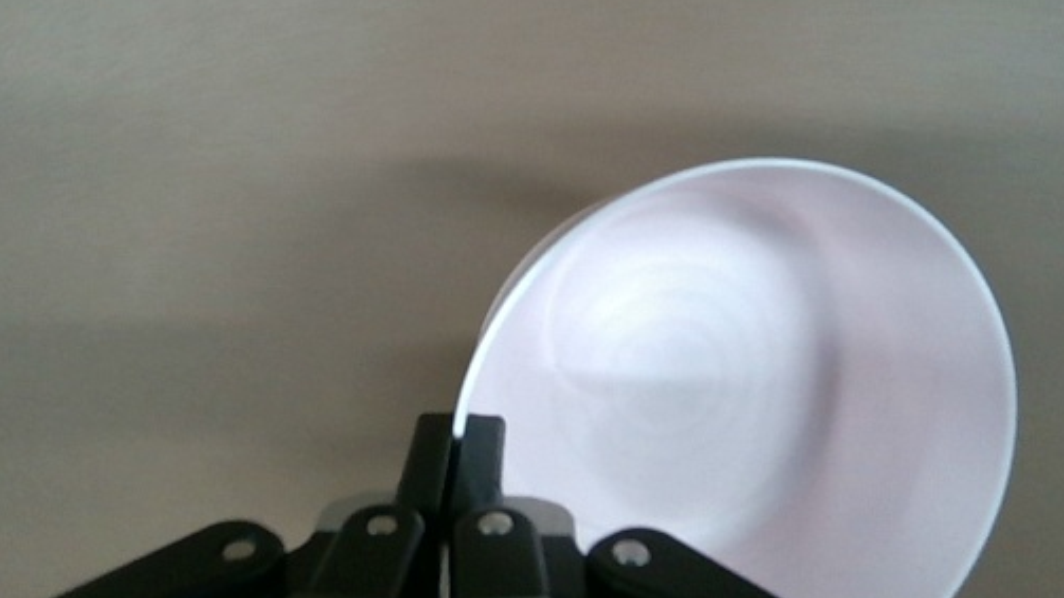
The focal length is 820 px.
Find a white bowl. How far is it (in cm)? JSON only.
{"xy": [749, 358], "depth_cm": 19.6}
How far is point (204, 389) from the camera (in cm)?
26.0
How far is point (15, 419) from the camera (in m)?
0.26
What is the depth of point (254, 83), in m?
0.25
